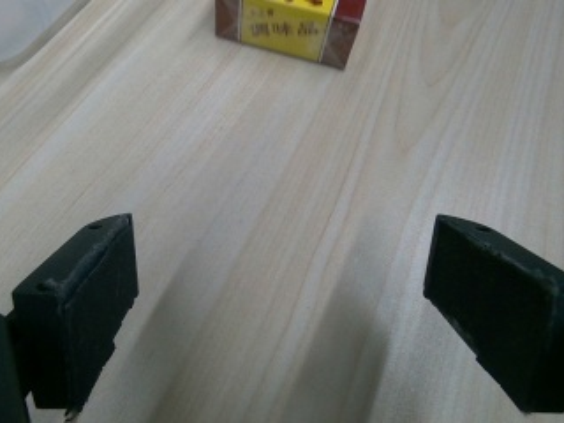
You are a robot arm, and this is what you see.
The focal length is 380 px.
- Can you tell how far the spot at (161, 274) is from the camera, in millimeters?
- 119 mm
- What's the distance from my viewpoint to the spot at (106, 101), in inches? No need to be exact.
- 6 in
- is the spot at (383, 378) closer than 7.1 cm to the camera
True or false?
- false
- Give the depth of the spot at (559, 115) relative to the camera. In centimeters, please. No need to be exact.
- 17 cm
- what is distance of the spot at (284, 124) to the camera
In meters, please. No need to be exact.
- 0.15 m
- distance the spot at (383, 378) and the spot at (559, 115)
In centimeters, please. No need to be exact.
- 14 cm
